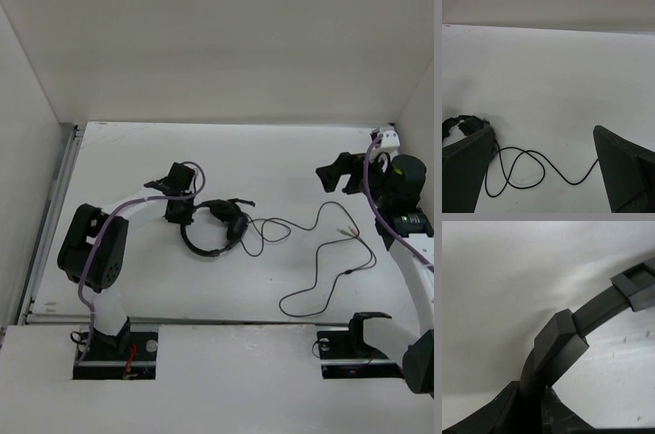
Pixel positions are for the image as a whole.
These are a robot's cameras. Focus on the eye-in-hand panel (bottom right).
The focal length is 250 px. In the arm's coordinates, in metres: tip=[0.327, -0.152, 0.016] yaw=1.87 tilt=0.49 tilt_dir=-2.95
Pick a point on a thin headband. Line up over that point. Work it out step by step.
Thin headband: at (593, 314)
Where the gripper would land: (533, 387)
Offset right in the picture ~ 0.026 m
Offset up in the picture ~ 0.050 m
Picture right, in the arm's axes = (cos(yaw), sin(yaw)) = (cos(1.87), sin(1.87)) = (-0.295, 0.956)
Picture up, in the arm's axes = (-sin(yaw), cos(yaw)) = (-0.956, -0.295)
Move = offset right * picture right + offset up * picture up = 0.026 * (-0.295, 0.956) + 0.050 * (-0.956, -0.295) = (-0.055, 0.010) m
Goal = tip + move = (0.327, -0.152) + (-0.055, 0.010) = (0.272, -0.142) m
Length of the move = sqrt((-0.055)**2 + 0.010**2) = 0.056 m
Lined up to begin with (within 0.02 m)? 0.056 >= 0.02, so no
